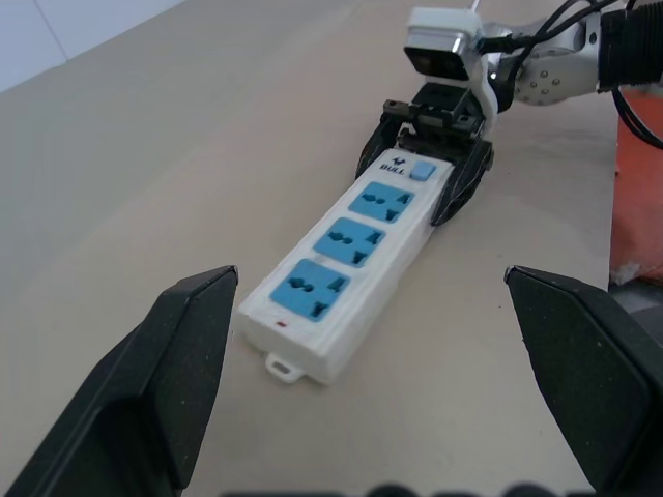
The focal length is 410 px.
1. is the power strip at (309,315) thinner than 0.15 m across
yep
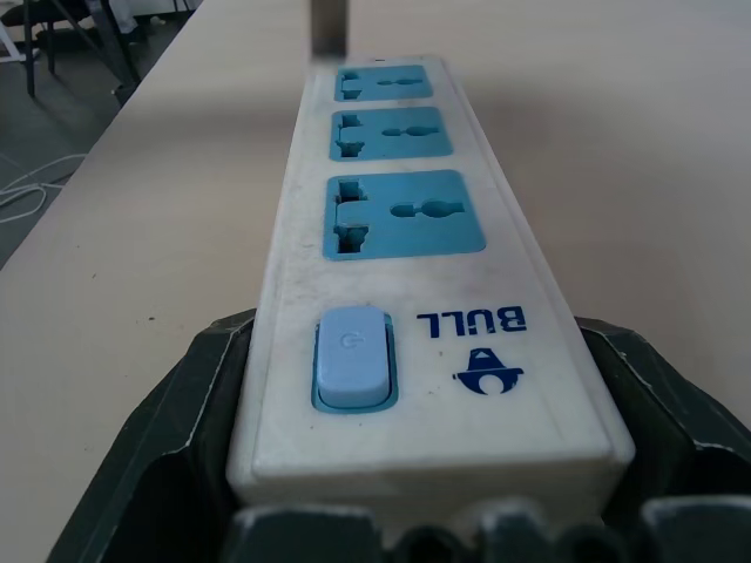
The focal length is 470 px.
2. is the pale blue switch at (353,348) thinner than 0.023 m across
yep
